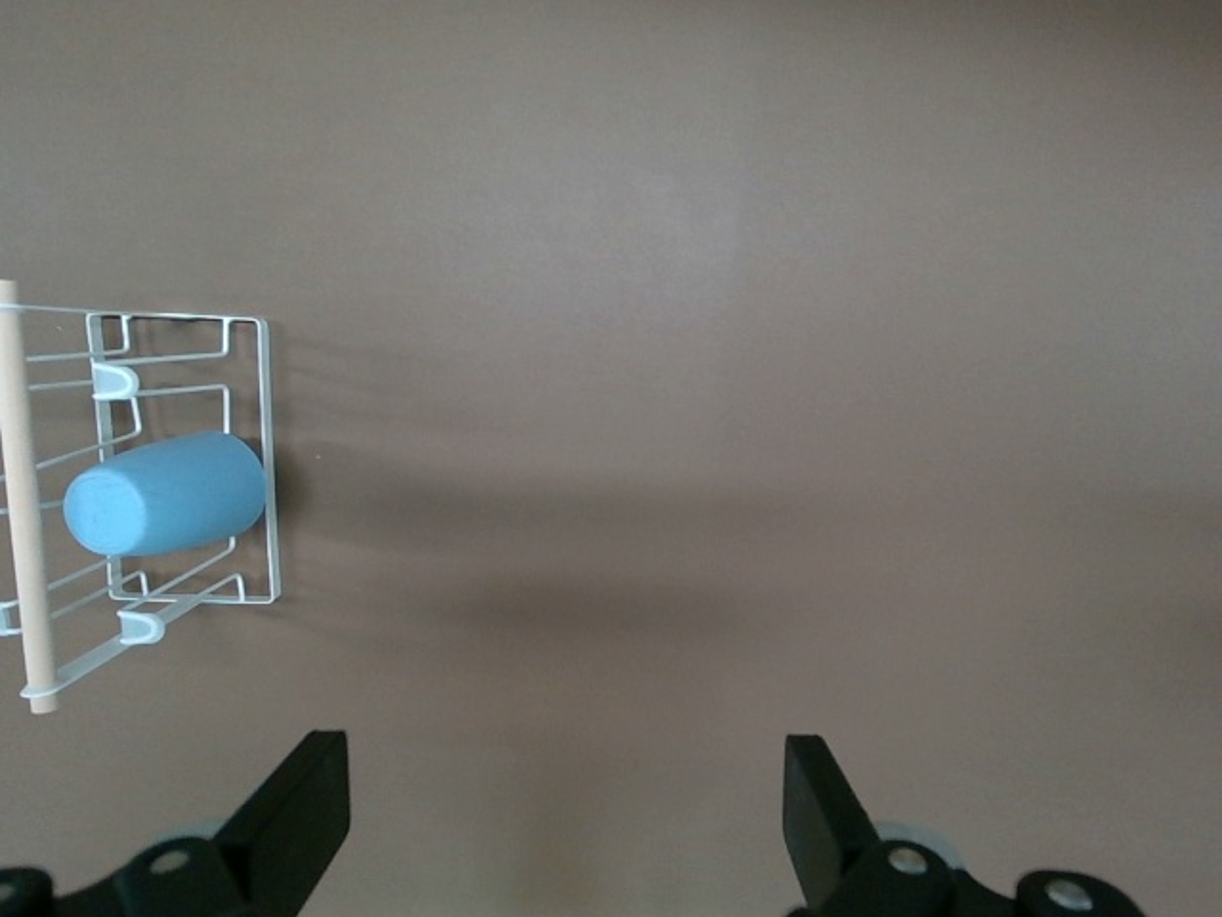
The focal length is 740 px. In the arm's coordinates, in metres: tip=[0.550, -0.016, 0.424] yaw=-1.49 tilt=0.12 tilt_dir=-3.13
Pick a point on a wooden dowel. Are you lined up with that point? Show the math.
Wooden dowel: at (23, 497)
Spot straight below the gripper: (608, 435)
Error right in the picture ~ -0.330 m
Error up in the picture ~ -0.003 m
Picture right, in the arm's axes = (cos(yaw), sin(yaw)) = (cos(-1.49), sin(-1.49)) = (0.081, -0.997)
Picture up, in the arm's axes = (-sin(yaw), cos(yaw)) = (0.997, 0.081)
Move = error right * picture right + error up * picture up = -0.330 * (0.081, -0.997) + (-0.003) * (0.997, 0.081) = (-0.030, 0.329) m
Target = tip + move = (0.550, -0.016) + (-0.030, 0.329) = (0.520, 0.313) m
Length of the move = sqrt((-0.030)**2 + 0.329**2) = 0.330 m
Lined up (within 0.02 m)? 0.330 >= 0.02, so no
